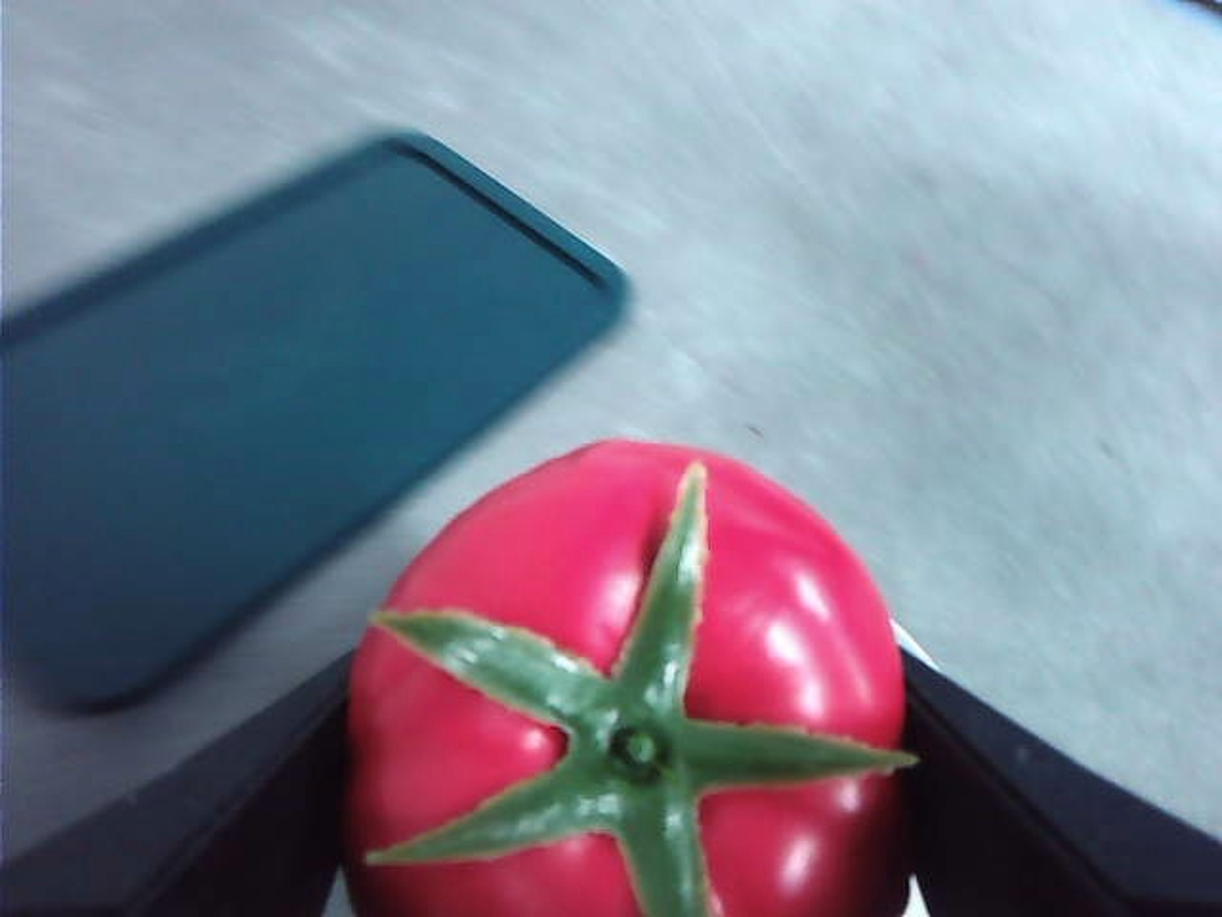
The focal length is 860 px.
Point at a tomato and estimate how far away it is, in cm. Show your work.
Location: (493, 711)
Endpoints: (352, 679), (902, 679)
Apparent size = 902 - 352 = 550 px
True size ≈ 6.7 cm
Depth = focal length × true size / apparent size = 860 × 6.7 / 550 = 10.5 cm
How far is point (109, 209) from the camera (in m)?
0.378
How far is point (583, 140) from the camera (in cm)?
46.8
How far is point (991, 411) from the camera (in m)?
0.399
